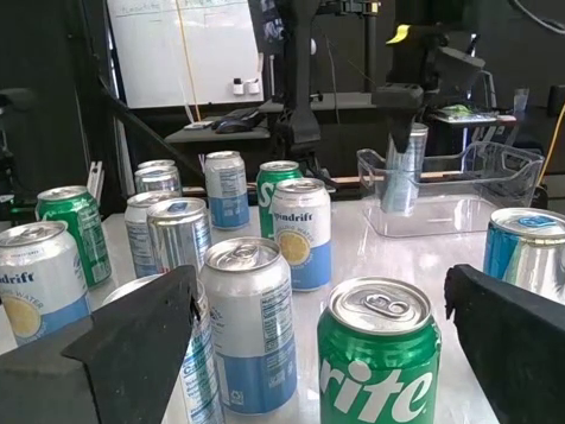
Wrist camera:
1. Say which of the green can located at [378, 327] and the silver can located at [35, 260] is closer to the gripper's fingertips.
the green can
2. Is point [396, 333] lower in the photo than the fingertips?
yes
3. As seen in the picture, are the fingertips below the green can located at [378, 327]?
no
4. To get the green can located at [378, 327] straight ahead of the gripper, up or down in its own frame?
down
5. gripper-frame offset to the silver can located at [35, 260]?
left: 219 mm, down: 89 mm, forward: 184 mm
